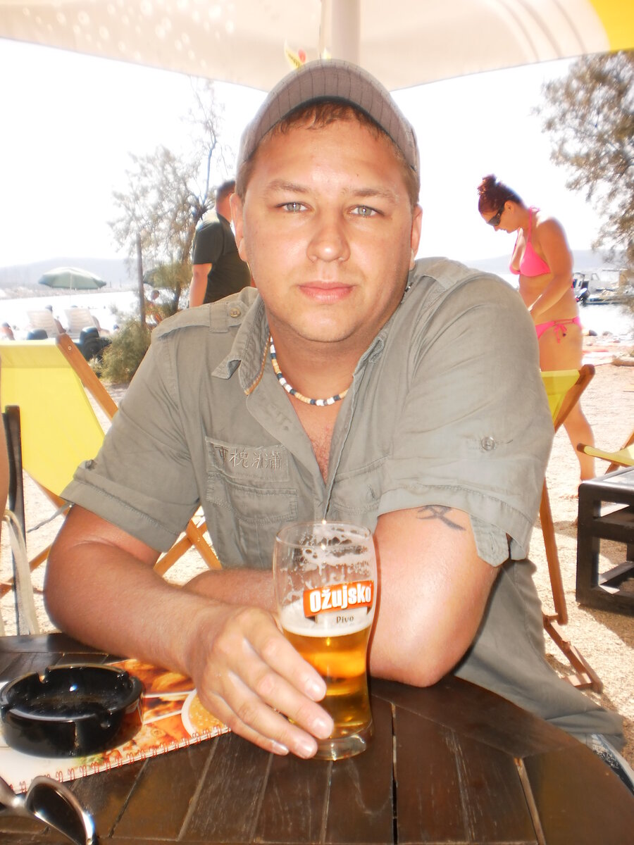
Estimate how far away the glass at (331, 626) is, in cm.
65.1
